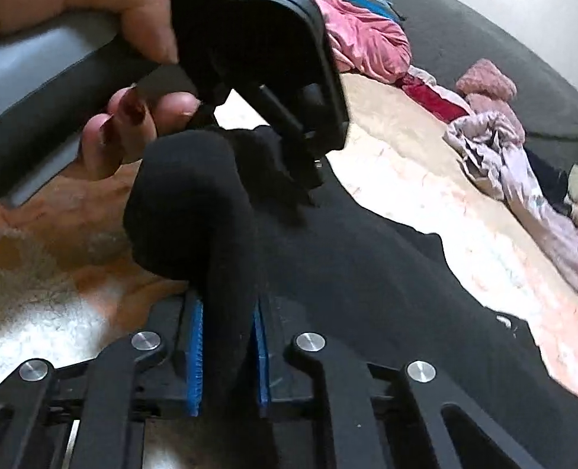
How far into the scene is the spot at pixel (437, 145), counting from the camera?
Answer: 84.5 centimeters
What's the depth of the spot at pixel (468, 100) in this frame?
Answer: 147.9 centimeters
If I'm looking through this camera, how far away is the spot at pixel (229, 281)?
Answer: 9.8 centimeters
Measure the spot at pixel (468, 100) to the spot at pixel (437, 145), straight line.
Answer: 88.6 centimeters
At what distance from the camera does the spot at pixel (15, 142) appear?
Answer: 7.0 centimeters
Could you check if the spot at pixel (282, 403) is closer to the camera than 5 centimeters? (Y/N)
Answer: N
